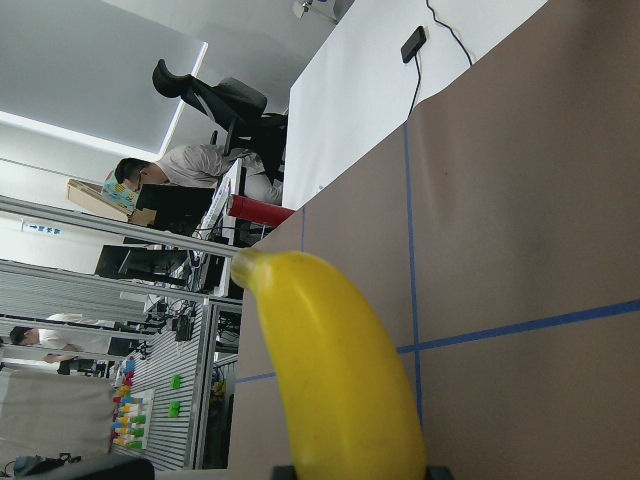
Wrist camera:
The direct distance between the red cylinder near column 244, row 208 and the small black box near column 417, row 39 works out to 63cm.
